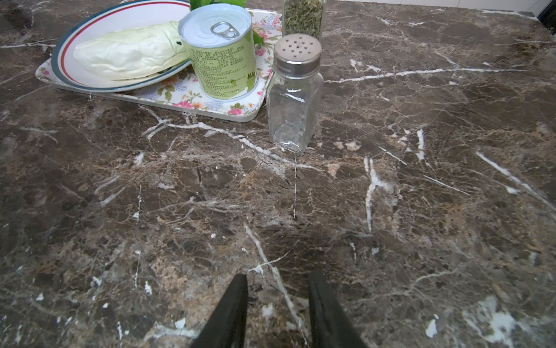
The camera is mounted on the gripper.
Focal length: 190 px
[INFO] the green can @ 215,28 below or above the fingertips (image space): above
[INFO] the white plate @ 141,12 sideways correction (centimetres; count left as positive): 21.0
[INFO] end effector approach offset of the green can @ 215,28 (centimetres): 17.5
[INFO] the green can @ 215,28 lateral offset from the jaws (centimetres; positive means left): 6.0
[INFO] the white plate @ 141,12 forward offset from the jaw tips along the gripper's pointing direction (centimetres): 31.9
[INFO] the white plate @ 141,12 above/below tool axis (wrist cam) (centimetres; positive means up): 15.9
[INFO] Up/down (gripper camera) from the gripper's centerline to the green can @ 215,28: up
